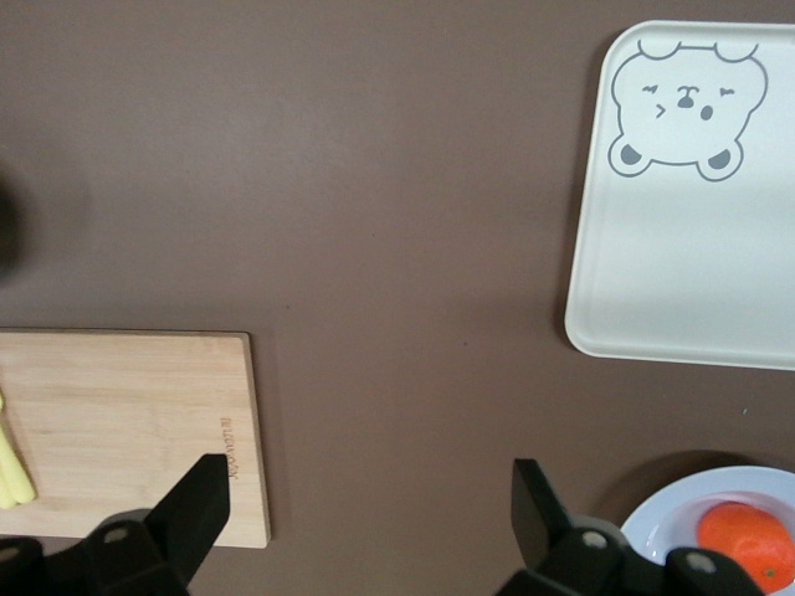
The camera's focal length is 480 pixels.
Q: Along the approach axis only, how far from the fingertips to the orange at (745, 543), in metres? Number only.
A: 0.248
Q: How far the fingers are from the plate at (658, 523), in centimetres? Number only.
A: 42.2
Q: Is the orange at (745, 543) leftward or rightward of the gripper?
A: right
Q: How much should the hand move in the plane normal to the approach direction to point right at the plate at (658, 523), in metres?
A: 0.259 right, 0.176 down
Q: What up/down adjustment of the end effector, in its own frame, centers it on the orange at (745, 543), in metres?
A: 0.174 down
